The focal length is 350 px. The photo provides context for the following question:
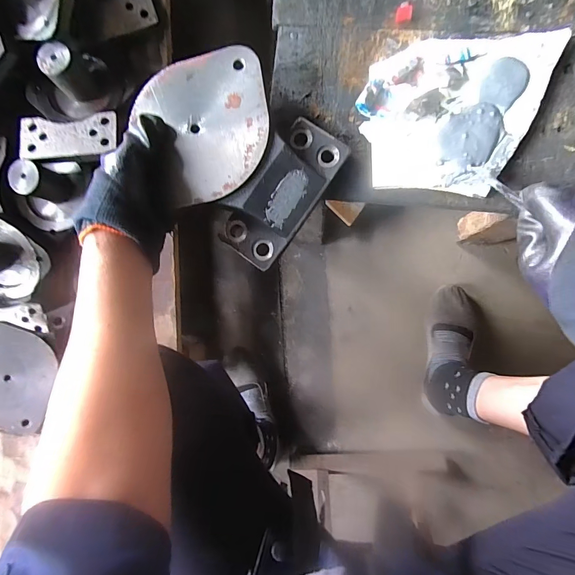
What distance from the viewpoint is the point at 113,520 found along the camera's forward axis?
0.662 ft

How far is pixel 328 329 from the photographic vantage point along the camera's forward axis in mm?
684

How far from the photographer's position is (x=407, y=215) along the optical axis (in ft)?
2.102

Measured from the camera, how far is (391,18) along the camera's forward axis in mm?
351

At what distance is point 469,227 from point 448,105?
29.0 cm

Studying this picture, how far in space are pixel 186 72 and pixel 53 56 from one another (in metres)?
0.291

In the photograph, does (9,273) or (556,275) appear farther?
(9,273)

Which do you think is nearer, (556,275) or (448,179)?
(556,275)

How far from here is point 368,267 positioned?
0.675 meters

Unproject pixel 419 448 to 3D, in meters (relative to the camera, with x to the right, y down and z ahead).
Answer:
(0.243, 0.296, 0.646)

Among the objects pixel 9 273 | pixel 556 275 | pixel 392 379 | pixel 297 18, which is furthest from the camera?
pixel 392 379

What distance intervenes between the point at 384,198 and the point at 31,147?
0.504m

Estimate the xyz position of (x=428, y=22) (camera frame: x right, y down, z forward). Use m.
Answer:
(0.139, -0.261, 0.348)

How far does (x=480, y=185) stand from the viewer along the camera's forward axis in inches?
12.95

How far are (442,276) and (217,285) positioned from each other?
426 mm

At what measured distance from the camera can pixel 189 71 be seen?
13.02 inches

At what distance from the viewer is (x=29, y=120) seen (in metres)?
0.509

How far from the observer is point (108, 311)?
0.270m

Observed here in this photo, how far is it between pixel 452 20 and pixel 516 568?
52.8cm

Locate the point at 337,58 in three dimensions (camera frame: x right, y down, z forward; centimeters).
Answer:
(5.1, -23.3, 35.8)

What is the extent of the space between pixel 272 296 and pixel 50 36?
509 millimetres

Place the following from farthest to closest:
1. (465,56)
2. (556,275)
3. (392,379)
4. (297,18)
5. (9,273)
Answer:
(392,379), (9,273), (297,18), (465,56), (556,275)
